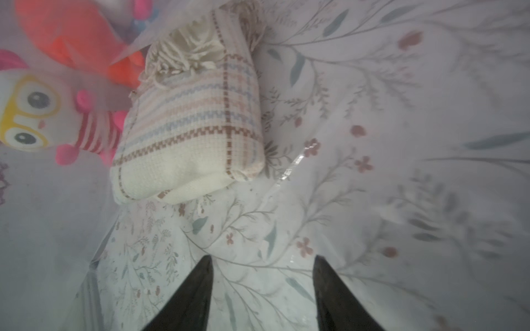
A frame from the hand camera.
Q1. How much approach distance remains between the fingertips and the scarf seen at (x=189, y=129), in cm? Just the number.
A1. 9.5

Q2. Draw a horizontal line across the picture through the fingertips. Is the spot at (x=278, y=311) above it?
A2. no

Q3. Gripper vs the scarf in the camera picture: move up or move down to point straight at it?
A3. up

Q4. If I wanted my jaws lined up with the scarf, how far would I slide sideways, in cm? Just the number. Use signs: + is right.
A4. -6.5

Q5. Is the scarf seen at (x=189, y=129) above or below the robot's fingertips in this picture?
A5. above

